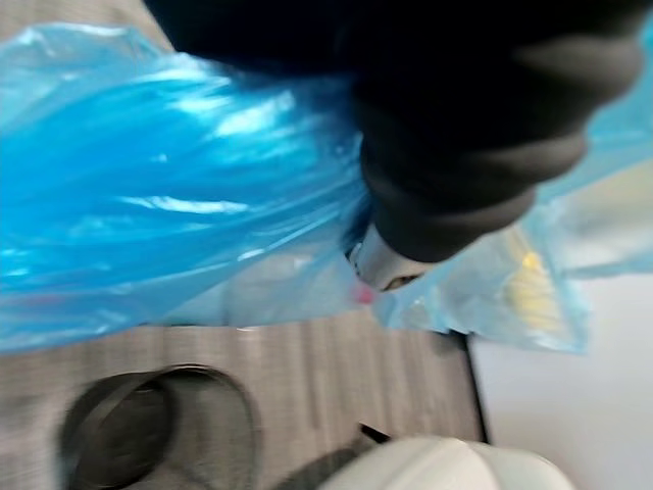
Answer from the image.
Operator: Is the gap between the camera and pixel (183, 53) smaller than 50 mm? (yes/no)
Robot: No
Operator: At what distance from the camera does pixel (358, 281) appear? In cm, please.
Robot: Around 13.1 cm
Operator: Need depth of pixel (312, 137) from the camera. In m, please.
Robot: Around 0.089 m
